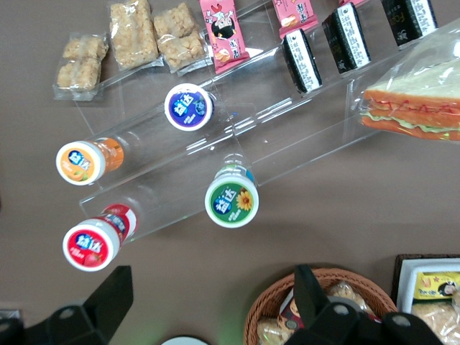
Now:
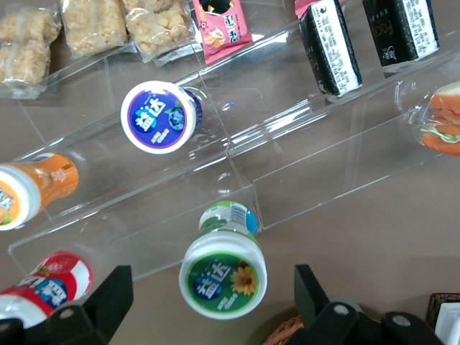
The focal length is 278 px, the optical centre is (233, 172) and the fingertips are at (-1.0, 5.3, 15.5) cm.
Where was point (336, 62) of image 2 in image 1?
[303, 71]
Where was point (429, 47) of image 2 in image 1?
[364, 60]
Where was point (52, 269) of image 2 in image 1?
[113, 211]
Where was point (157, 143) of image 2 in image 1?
[187, 123]
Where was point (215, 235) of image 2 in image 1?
[227, 174]
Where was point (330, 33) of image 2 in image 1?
[299, 52]
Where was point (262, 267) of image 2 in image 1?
[256, 195]
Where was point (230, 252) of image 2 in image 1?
[236, 182]
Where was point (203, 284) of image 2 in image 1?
[220, 203]
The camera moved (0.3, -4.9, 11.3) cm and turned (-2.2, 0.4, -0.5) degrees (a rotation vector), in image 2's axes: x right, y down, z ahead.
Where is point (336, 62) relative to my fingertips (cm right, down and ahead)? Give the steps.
In image 1: (303, 71)
Lens distortion: small
Without the rotation = (303, 71) rotated by (2.2, -0.4, 0.5) degrees = (303, 60)
Shift in x = 303 − 336 = -33 px
Pixels from centre = 303 − 233 = 70 px
Depth = (focal length × move right − pixels from centre × move ahead) / shift = (278 × 0.3 − 70 × 11.3) / (-33) = (83.4 − 791) / (-33) = -707.6 / (-33) = 21.4 cm
Right of the camera = (x − centre x) × depth / focal length = (336 − 233) × 21.4 / 278 = 7.9 cm
Down from the camera = (y − centre y) × depth / focal length = (62 − 172) × 21.4 / 278 = -8.5 cm
Offset = (right, down, depth) − fingertips = (7.9, -8.5, 21.4) − (-1.0, 5.3, 15.5) = (8.9, -13.8, 5.9) cm
If I closed now, would that point be between the fingertips? no
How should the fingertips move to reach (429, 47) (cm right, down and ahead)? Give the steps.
In image 1: (364, 60)
Lens distortion: small
Without the rotation = (364, 60) rotated by (2.2, -0.4, 0.5) degrees = (365, 49)
Shift in x = 365 − 429 = -64 px
Pixels from centre = 365 − 233 = 132 px
Depth = (focal length × move right − pixels from centre × move ahead) / shift = (278 × 0.3 − 132 × 11.3) / (-64) = (83.4 − 1491.6) / (-64) = -1408.2 / (-64) = 22.0 cm
Right of the camera ≈ 15.7 cm
Down from the camera ≈ -10.1 cm
Offset = (right, down, depth) − fingertips = (15.7, -10.1, 22.0) − (-1.0, 5.3, 15.5) = (16.7, -15.4, 6.5) cm
If I closed now, would that point be between the fingertips? no
